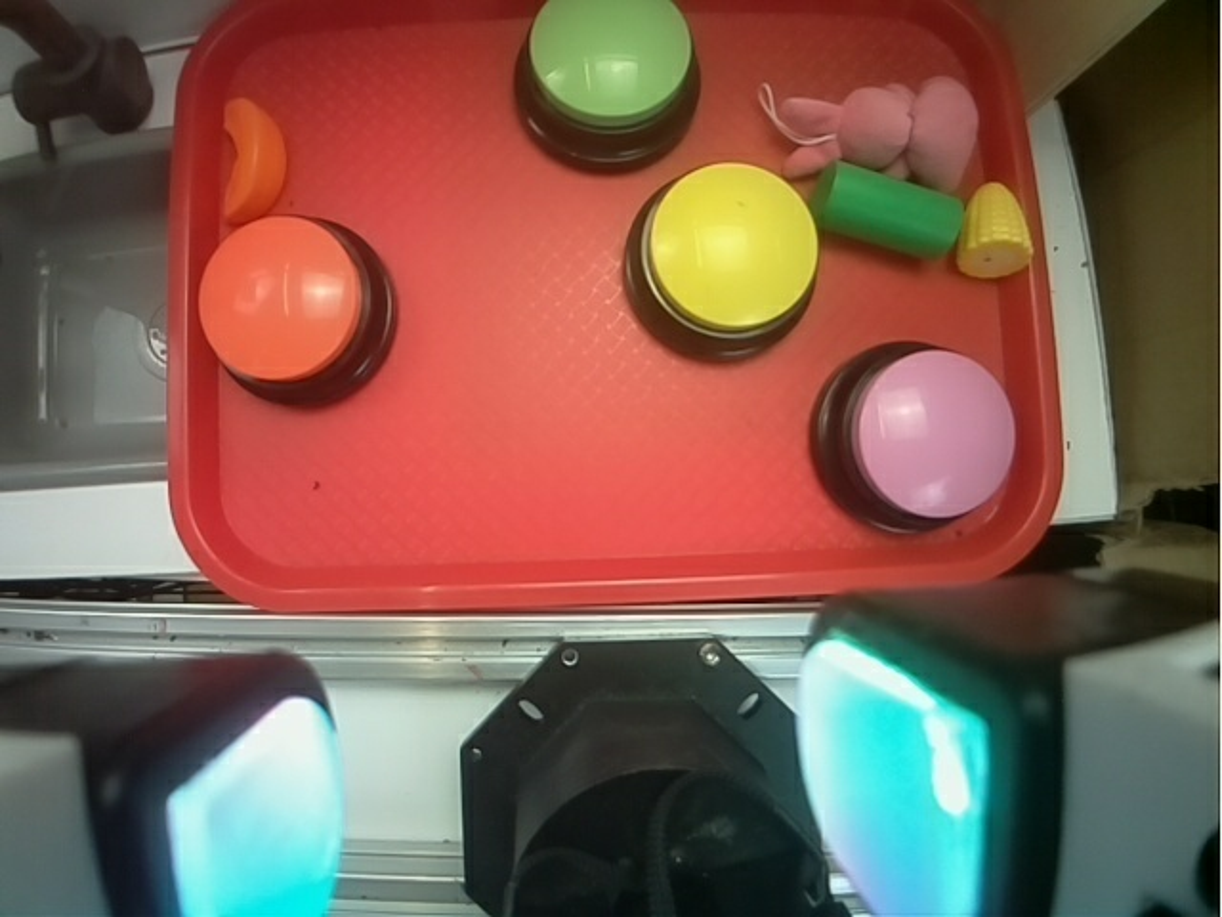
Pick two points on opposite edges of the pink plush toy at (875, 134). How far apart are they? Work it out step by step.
Actual size ~ 8.5 cm
Opposite edges: (785, 134), (976, 134)
Size in the image = 976 - 785 = 191 px
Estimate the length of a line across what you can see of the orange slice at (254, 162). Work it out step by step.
Actual size ~ 2.4 cm
Opposite edges: (234, 162), (288, 163)
Size in the image = sqrt((288 - 234)**2 + (163 - 162)**2) = 54 px
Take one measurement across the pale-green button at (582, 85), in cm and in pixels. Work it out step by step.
Actual size ~ 8.1 cm
Opposite edges: (518, 85), (697, 85)
Size in the image = 697 - 518 = 179 px
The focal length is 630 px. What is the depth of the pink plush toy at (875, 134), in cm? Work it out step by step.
Depth = focal length * actual size / size in the image = 630 * 8.5 / 191 = 28.0 cm
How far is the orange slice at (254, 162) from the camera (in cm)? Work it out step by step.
Depth = focal length * actual size / size in the image = 630 * 2.4 / 54 = 28.0 cm
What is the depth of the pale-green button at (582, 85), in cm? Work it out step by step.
Depth = focal length * actual size / size in the image = 630 * 8.1 / 179 = 28.5 cm
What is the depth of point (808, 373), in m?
0.297
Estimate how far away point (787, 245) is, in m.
0.263
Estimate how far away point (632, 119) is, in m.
0.270
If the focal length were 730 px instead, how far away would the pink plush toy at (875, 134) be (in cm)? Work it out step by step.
Depth = focal length * actual size / size in the image = 730 * 8.5 / 191 = 32.5 cm
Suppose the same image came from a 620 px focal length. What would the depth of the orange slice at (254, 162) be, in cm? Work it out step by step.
Depth = focal length * actual size / size in the image = 620 * 2.4 / 54 = 27.6 cm
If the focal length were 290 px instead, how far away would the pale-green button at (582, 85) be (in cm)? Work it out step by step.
Depth = focal length * actual size / size in the image = 290 * 8.1 / 179 = 13.1 cm
